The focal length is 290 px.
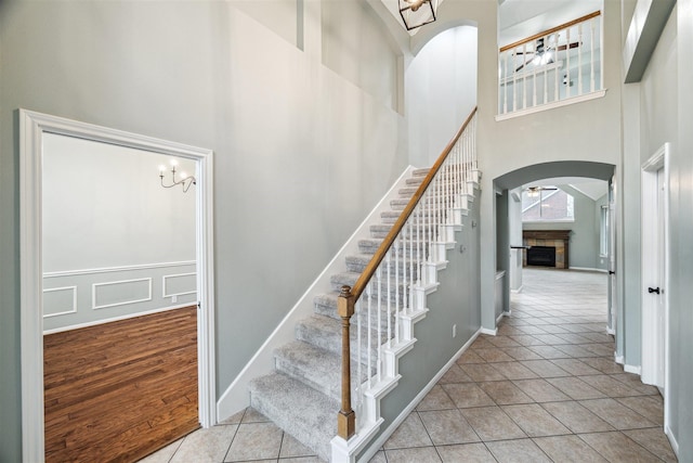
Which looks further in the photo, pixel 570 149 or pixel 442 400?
pixel 570 149

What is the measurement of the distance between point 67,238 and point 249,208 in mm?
3638

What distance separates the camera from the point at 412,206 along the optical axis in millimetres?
2504

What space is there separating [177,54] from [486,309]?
4431mm

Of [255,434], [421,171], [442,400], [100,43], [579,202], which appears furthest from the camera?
[579,202]

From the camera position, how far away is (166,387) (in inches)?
108

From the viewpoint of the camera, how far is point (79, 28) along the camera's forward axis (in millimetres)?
1687

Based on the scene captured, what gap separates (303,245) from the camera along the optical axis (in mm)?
3082

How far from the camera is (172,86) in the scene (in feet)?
6.76

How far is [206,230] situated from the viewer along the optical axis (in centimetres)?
223

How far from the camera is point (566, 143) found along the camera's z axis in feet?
11.5

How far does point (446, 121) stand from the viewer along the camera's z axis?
243 inches

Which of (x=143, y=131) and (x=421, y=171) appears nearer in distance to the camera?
(x=143, y=131)

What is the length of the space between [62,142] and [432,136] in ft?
20.3

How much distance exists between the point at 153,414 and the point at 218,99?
2.57 meters

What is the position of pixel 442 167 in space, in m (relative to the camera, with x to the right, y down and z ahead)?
(1.07, -0.71, 3.28)

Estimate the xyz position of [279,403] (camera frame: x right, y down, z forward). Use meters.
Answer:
(-0.51, 1.32, 2.25)

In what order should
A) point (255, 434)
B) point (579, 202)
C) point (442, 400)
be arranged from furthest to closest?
point (579, 202) → point (442, 400) → point (255, 434)

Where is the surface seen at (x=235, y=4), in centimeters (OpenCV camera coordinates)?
(-104, -211, 274)

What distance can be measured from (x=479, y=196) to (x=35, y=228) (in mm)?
4272

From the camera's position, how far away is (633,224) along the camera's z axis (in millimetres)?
2928

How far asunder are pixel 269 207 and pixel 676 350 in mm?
3116

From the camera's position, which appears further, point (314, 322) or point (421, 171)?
point (421, 171)
